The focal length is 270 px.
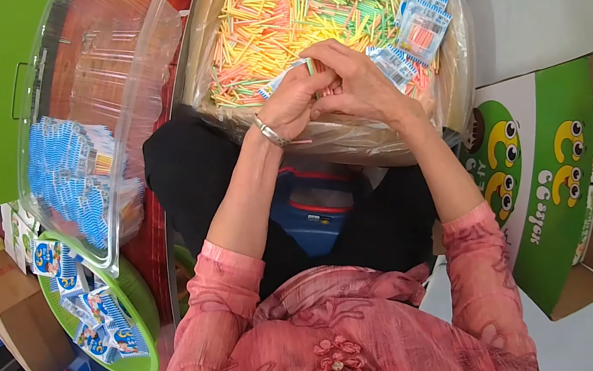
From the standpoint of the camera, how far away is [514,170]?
0.301 meters

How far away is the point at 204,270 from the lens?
314mm

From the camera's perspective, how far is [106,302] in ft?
1.090

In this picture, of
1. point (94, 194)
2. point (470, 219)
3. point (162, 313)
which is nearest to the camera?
point (470, 219)

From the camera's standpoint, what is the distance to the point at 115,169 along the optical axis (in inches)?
11.65

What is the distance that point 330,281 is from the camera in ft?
1.274

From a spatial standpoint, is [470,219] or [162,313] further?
[162,313]

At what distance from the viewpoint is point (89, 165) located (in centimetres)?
37.2

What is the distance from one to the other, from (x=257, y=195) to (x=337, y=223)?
0.302 metres

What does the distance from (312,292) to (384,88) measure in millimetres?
299

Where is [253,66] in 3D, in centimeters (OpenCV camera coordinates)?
(-7.2, -19.6, 41.2)

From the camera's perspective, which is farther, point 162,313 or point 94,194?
point 162,313

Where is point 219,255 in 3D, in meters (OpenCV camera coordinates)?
(-0.094, 0.087, 0.317)

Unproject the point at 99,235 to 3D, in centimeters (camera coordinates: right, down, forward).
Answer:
(-31.6, 8.8, 34.3)

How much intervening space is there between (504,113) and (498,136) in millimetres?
38

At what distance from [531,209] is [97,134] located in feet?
2.332

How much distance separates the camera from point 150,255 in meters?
0.466

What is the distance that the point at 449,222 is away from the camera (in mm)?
317

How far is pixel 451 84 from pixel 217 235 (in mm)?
406

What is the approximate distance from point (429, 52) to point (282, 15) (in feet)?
0.853

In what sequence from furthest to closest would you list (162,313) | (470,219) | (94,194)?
(162,313), (94,194), (470,219)

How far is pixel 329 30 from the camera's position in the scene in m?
0.407
